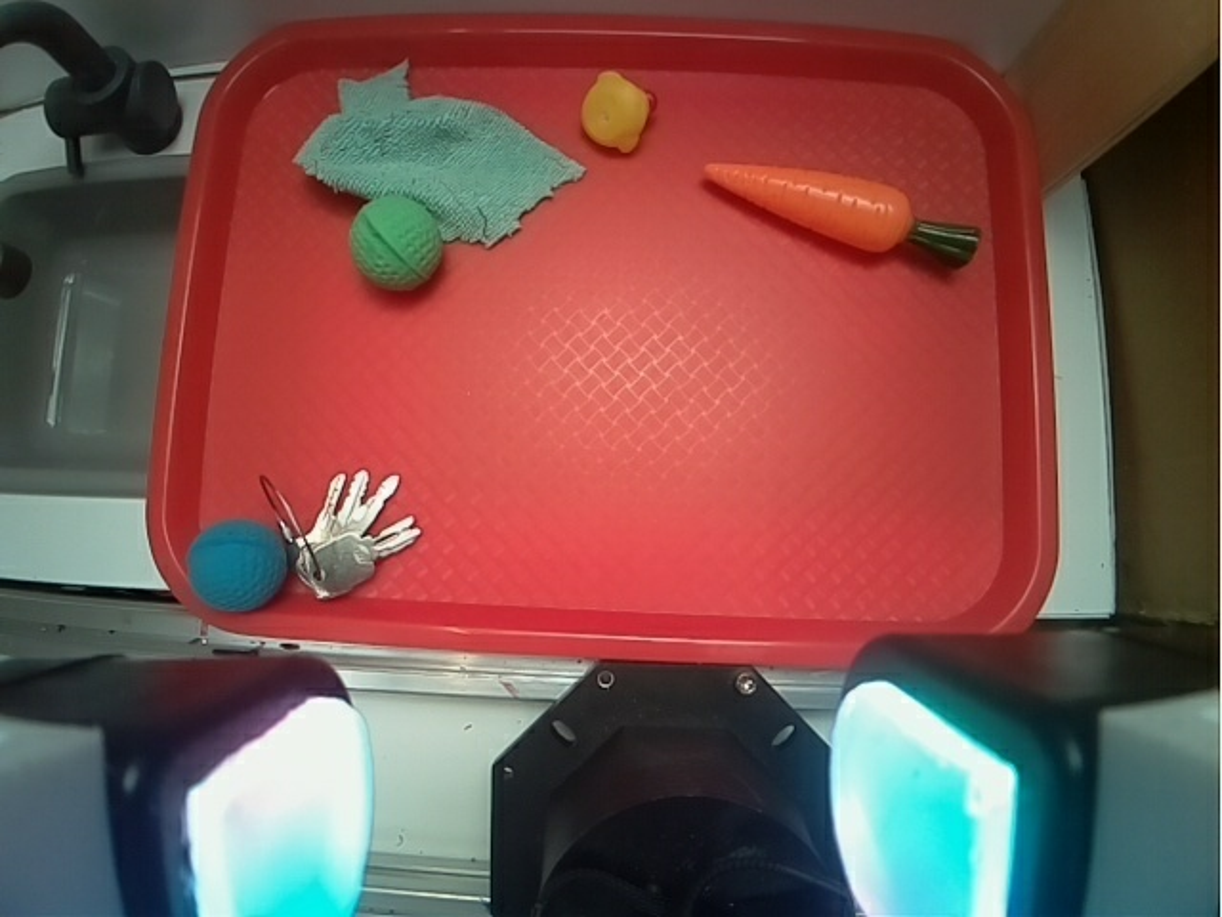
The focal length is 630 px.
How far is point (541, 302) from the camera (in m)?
0.302
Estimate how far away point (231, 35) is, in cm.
31.7
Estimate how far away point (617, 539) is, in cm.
28.9
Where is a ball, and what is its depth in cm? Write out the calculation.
Position in the image: (235, 558)
Opposite edges: (188, 566), (287, 566)
Span in pixels = 287 - 188 = 99 px
True span ~ 4.1 cm
Distance = focal length * true span / span in pixels = 630 * 4.1 / 99 = 26.1 cm
